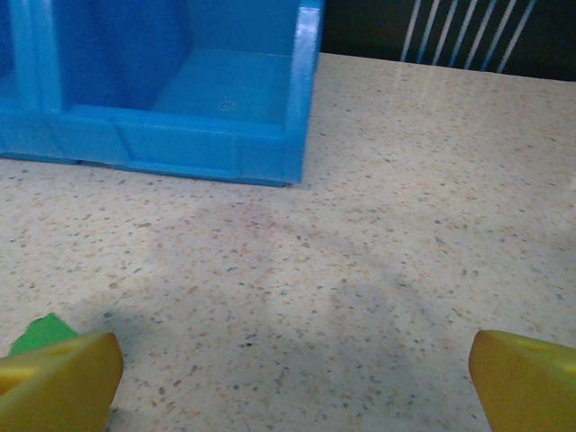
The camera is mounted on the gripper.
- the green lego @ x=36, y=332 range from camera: 5.5 inches
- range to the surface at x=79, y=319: 7.0 inches
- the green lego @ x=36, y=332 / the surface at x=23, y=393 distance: 3.8 inches
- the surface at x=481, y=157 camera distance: 11.1 inches
